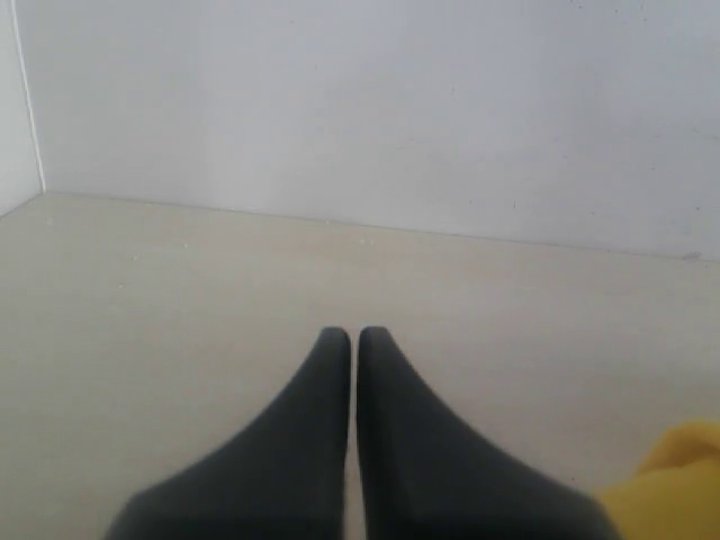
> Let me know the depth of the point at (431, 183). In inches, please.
I'd say 26.7 inches.
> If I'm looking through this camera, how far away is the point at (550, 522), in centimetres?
Close to 5.1 centimetres.
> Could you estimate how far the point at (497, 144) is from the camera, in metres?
Maybe 0.645 metres.
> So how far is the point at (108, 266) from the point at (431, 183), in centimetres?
roughly 37.6 centimetres
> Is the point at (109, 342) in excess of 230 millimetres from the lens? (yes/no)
yes
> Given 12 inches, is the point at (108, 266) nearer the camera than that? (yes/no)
no
